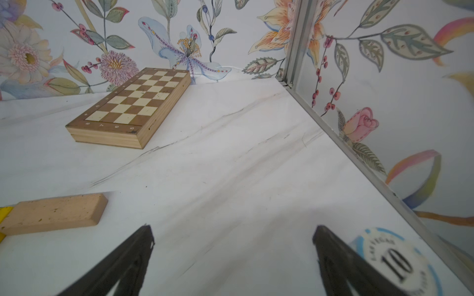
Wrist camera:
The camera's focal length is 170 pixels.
* **TCP approach distance the beige block at (54, 213):** 6.1 cm
* **TCP approach distance the chequered board at (133, 107):** 22.2 cm
* **the chequered board at (133, 107) vert. offset from the gripper axis, wrist cam:** up 0.7 cm
